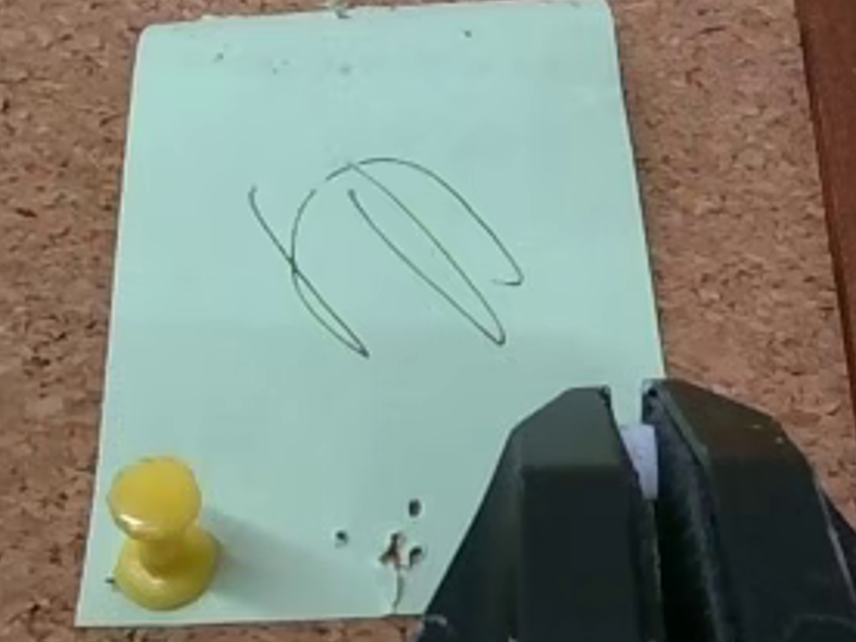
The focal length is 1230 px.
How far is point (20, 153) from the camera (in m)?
0.123
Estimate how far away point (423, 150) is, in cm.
12.3
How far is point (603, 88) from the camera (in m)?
0.128
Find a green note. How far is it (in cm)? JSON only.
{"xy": [379, 252], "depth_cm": 11.6}
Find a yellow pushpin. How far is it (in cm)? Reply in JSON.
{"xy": [165, 562], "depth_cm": 9.4}
